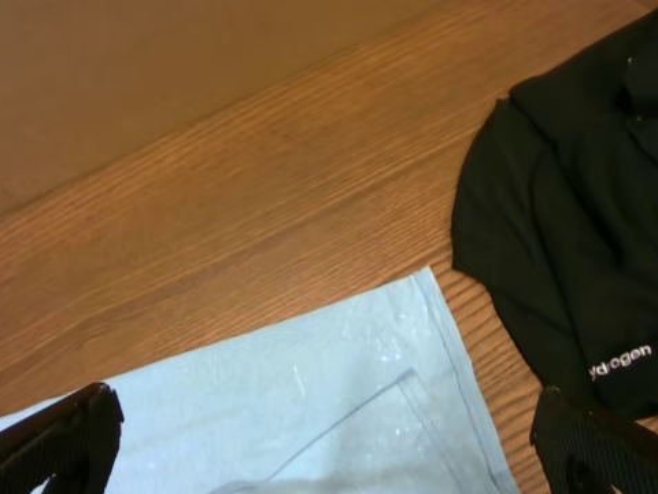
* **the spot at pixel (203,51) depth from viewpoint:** 41.2 cm
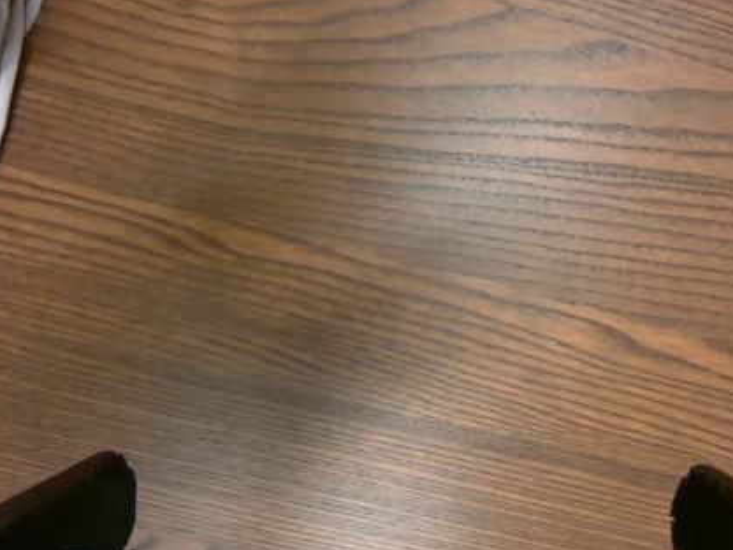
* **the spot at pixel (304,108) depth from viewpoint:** 25.2 cm
